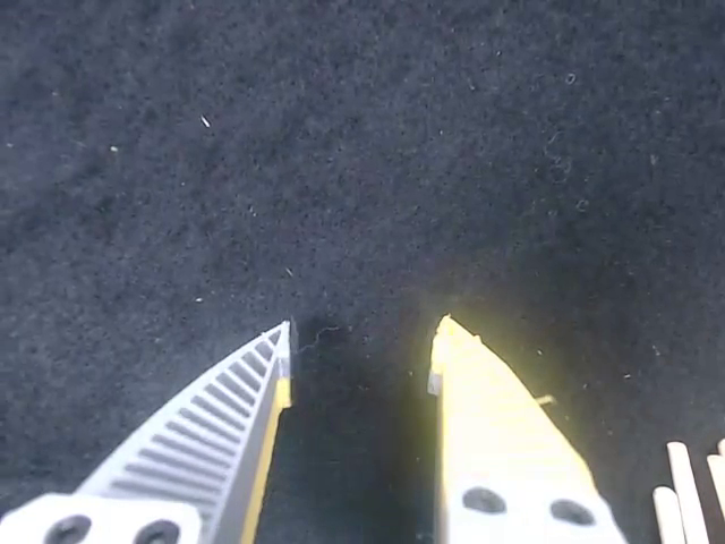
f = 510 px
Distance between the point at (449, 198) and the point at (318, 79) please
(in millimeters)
46 mm.

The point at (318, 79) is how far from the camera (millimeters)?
133 mm.

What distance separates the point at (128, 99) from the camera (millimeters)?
130 mm.

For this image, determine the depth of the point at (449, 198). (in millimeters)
138 mm.

